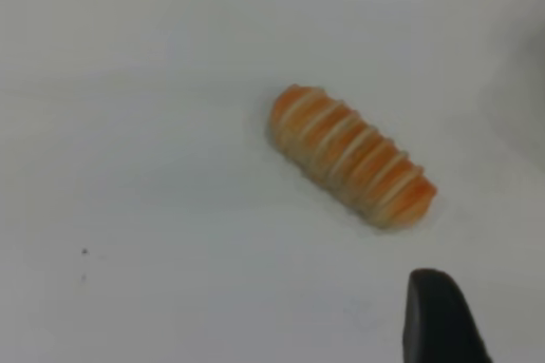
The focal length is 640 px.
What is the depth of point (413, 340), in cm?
11.2
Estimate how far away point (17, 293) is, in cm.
45.7
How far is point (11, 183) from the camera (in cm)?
49.2
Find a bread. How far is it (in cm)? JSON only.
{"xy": [319, 133], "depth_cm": 49.8}
